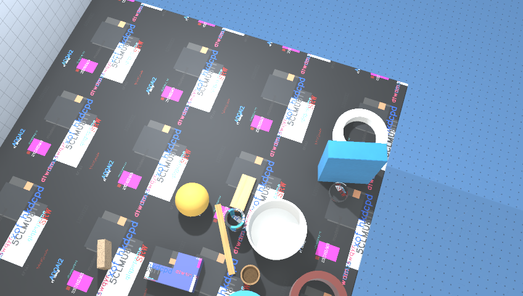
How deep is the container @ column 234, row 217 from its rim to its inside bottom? 4.7 centimeters
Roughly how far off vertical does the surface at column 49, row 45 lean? 0°
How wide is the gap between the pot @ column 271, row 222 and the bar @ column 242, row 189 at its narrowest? 2.4 centimeters
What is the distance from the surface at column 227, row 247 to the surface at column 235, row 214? 6.6 centimeters
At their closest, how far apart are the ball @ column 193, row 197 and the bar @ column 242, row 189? 4.4 centimeters
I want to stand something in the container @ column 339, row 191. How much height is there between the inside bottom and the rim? 1.4 centimeters
